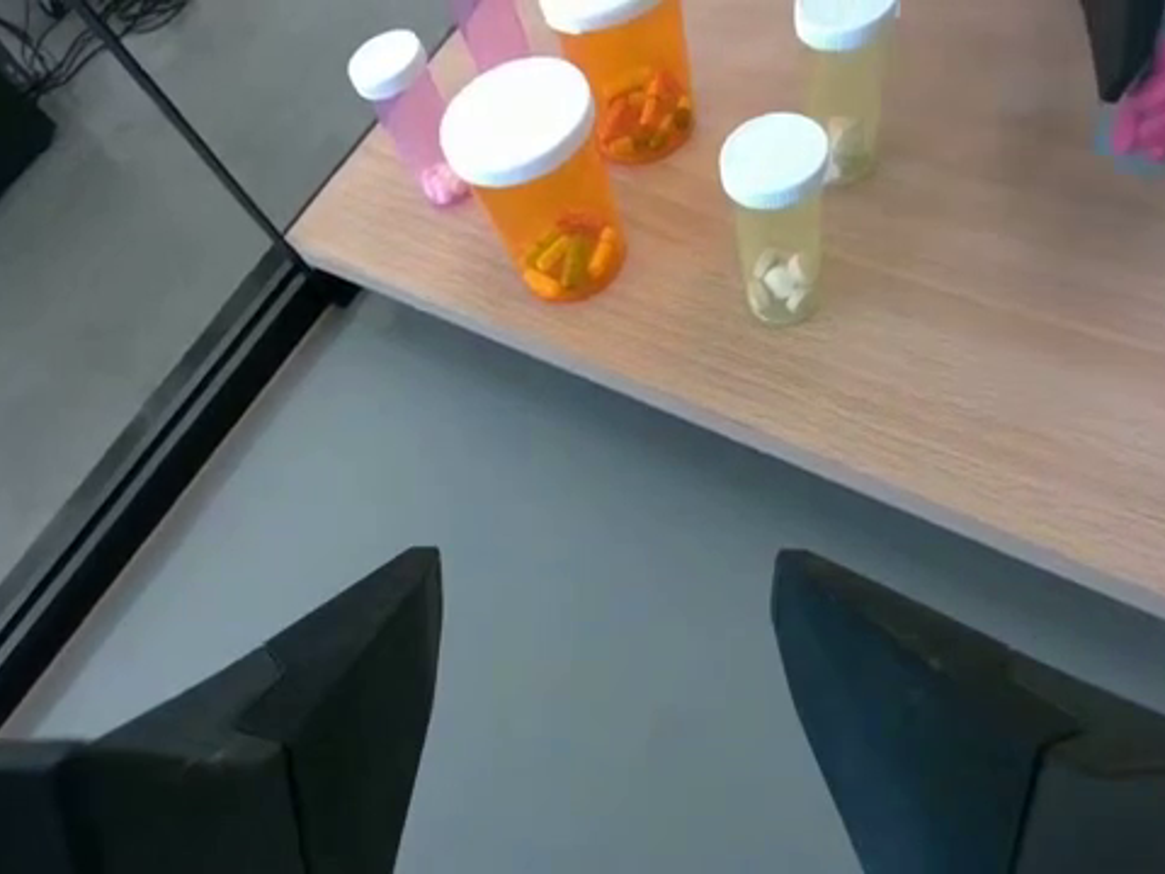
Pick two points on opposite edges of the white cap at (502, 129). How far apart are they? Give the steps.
Real size ≈ 4.4 cm
Endpoints: (448, 156), (589, 86)
Size in pixels = √((589 - 448)² + (156 - 86)²) = 157 px
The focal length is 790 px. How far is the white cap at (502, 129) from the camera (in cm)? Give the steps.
Distance from the camera = focal length × real size / size in pixels = 790 × 4.4 / 157 = 22.1 cm
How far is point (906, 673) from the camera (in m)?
0.074
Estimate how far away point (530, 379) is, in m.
0.317
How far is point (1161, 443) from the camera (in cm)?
19.3
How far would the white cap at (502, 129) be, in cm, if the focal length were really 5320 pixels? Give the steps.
Distance from the camera = focal length × real size / size in pixels = 5320 × 4.4 / 157 = 149.1 cm
